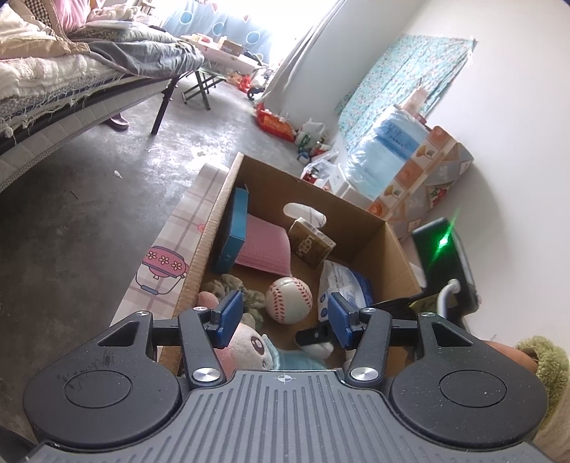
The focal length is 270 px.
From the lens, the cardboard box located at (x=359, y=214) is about 44 centimeters away.
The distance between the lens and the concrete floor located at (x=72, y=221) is 64 centimeters.
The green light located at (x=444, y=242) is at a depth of 20 centimeters.
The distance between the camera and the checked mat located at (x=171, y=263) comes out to 31 centimeters.
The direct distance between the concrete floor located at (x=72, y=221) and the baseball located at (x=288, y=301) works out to 78 centimeters.
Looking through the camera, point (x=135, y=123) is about 122 centimeters away.
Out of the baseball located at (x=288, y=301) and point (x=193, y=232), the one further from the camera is point (x=193, y=232).
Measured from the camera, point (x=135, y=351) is 6 centimeters away.
